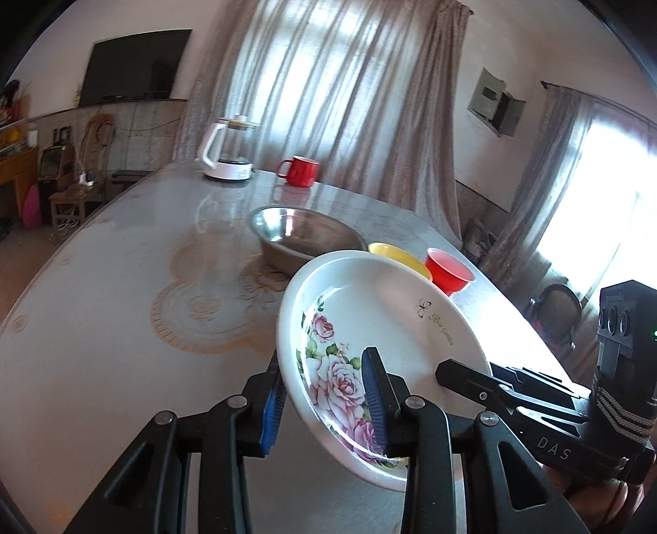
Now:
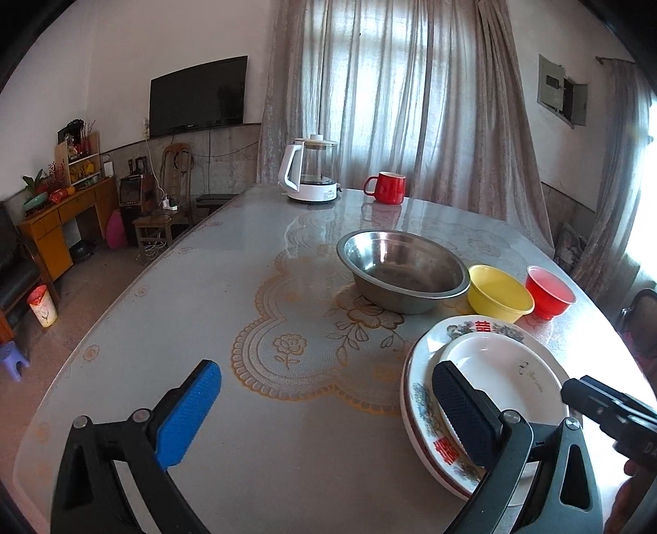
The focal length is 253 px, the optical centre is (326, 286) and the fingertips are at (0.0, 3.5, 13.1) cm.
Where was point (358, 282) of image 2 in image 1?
[265, 250]
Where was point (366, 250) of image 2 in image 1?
[274, 224]
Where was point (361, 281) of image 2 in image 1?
[268, 250]
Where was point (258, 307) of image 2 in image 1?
[173, 272]
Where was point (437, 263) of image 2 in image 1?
[339, 239]
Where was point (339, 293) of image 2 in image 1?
[248, 262]
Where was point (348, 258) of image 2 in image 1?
[256, 230]
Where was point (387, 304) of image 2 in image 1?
[291, 271]
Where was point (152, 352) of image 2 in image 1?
[78, 316]
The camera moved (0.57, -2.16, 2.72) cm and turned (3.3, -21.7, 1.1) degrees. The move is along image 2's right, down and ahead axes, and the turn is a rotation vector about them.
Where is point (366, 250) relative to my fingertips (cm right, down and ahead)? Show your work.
In image 1: (274, 224)
Lens distortion: too large to triangulate
Depth ≈ 34.7 cm
Right of the camera = (x − centre x) × depth ÷ focal length = (366 − 326) × 34.7 ÷ 253 = 5.5 cm
Down from the camera = (y − centre y) × depth ÷ focal length = (250 − 286) × 34.7 ÷ 253 = -4.9 cm
Offset = (right, down, depth) − fingertips = (5.5, -4.9, 34.7) − (0.0, 3.5, 13.1) = (5.5, -8.4, 21.6) cm
Between the fingers? no
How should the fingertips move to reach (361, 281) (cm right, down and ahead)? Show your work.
In image 1: (268, 250)
Lens distortion: too large to triangulate
Depth ≈ 28.0 cm
Right of the camera = (x − centre x) × depth ÷ focal length = (361 − 326) × 28.0 ÷ 253 = 3.9 cm
Down from the camera = (y − centre y) × depth ÷ focal length = (281 − 286) × 28.0 ÷ 253 = -0.6 cm
Offset = (right, down, depth) − fingertips = (3.9, -0.6, 28.0) − (0.0, 3.5, 13.1) = (3.9, -4.1, 14.9) cm
Between the fingers? no
